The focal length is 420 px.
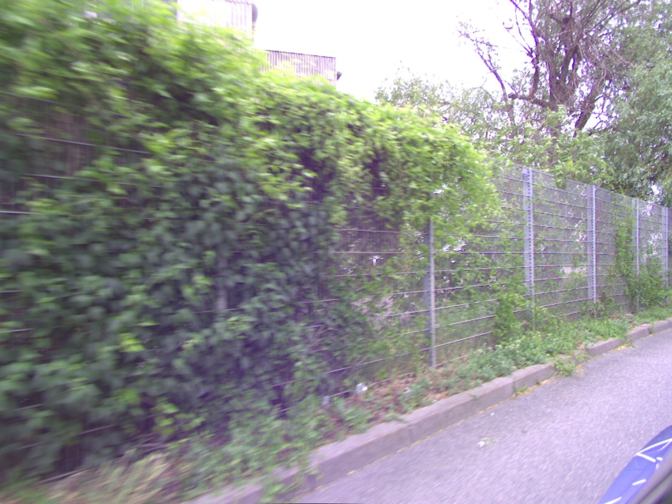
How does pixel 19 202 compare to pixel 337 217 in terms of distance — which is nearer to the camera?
pixel 19 202

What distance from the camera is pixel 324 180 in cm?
338

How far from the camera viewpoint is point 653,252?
33.6ft

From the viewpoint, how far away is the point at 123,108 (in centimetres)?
232

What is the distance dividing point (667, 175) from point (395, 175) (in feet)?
37.5

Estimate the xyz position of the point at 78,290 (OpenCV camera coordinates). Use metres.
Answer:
(-1.37, 0.19, 2.14)

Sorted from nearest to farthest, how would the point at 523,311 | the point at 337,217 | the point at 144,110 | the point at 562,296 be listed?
the point at 144,110, the point at 337,217, the point at 523,311, the point at 562,296

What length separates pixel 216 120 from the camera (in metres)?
2.74

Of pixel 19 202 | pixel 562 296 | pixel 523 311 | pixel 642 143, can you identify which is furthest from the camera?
pixel 642 143

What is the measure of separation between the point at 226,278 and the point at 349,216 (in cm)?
151

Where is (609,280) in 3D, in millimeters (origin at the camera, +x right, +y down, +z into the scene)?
(5289, 534, 8389)

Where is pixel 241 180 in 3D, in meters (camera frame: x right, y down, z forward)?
(-0.63, -0.46, 2.73)

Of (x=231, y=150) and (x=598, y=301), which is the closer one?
(x=231, y=150)

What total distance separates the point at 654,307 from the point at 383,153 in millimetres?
8501

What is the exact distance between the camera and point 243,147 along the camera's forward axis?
3026mm

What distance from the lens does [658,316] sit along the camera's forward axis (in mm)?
8885

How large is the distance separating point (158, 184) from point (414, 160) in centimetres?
249

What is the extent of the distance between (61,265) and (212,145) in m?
1.12

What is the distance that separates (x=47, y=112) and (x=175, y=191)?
79cm

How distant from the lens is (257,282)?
2.94 metres

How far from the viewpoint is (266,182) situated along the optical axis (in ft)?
9.25

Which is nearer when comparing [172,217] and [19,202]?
[19,202]

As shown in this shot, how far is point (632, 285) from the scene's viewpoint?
371 inches
